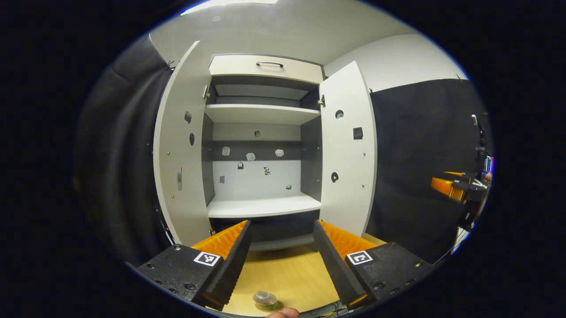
The point at <265, 152> is how far from the camera, in cm? A rough figure will do. Reply in plain English.
Its depth is about 74 cm.
Length of the straight line joining the point at <265, 152> and the point at <241, 88>, in cm? A rough figure will do. Reply in plain English.
Roughly 40 cm in a straight line.
What's the as-the-crow-flies distance from the point at <179, 220> to the point at <394, 160>, in cm? A rough figure will do. Reply in plain English.
Around 119 cm, point to point.
what is distance of the point at <222, 77> to the camera
Report lengths in cm. A rough figure will do. Reply in plain English.
The camera is 43 cm from the point at <222, 77>.
Please tell me the depth of the point at <241, 88> as seen from the camera. Report lengths in cm. A rough figure will do. Reply in plain English.
I'd estimate 58 cm.
